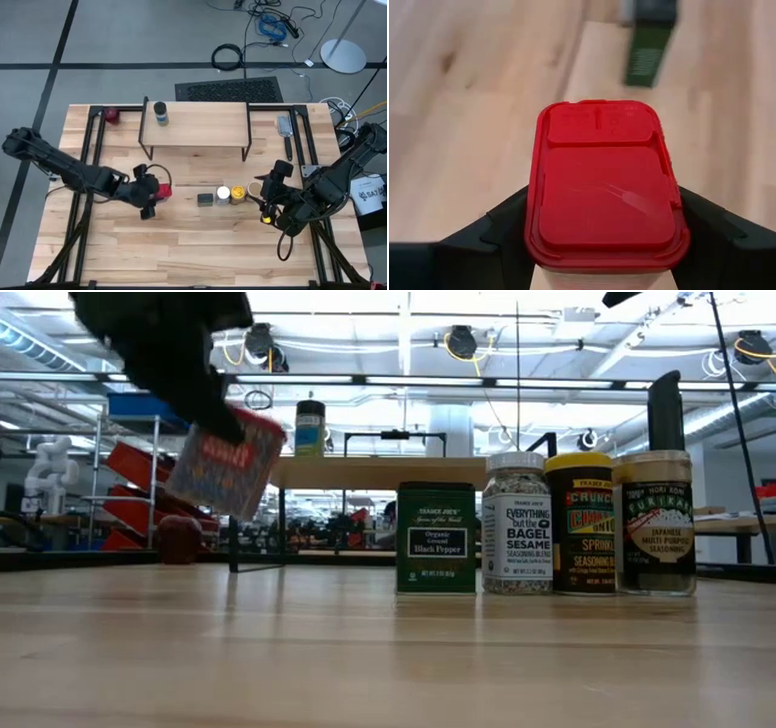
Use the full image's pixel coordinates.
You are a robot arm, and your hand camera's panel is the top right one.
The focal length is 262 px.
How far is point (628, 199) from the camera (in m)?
0.08
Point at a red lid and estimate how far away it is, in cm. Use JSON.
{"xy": [605, 185], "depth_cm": 8.2}
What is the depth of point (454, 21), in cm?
30.6
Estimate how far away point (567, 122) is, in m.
0.10
